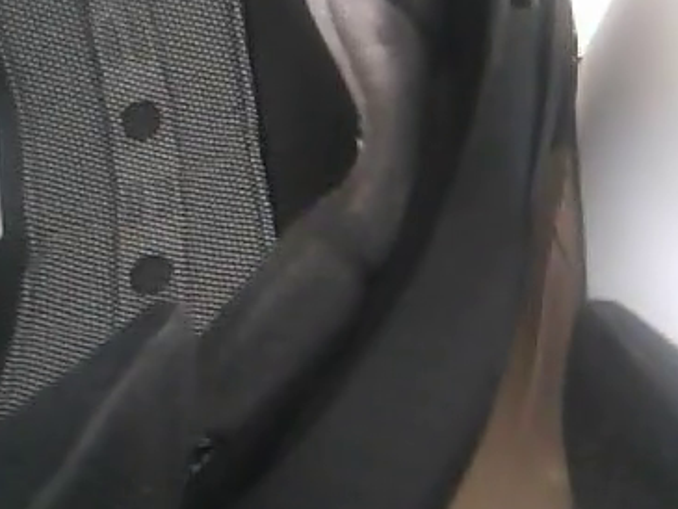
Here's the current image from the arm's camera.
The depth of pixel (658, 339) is 4 inches.
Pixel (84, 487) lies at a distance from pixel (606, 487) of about 2 inches.
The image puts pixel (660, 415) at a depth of 4 inches.
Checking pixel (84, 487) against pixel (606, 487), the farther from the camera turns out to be pixel (606, 487).
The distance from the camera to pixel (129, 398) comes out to 4 inches.
